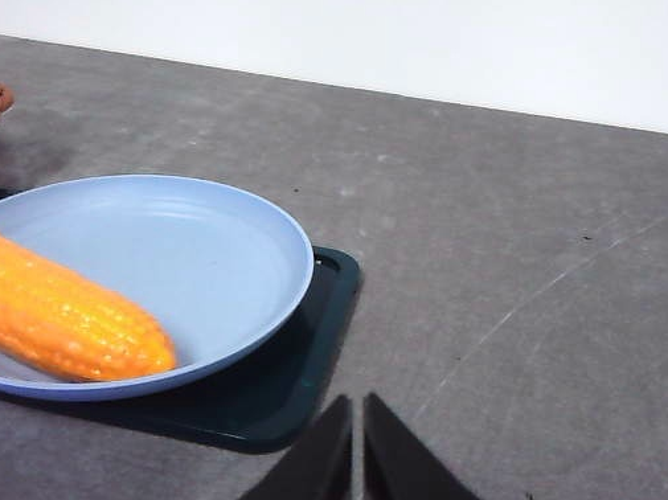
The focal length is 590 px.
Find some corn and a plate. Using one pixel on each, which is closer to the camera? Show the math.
Corn: pixel (24, 303), depth ≈ 25.9 cm
Plate: pixel (204, 253), depth ≈ 36.5 cm
Depths: 25.9 < 36.5
Closer: corn
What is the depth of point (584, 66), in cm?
65.6
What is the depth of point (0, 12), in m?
0.75
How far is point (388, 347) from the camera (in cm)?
32.3
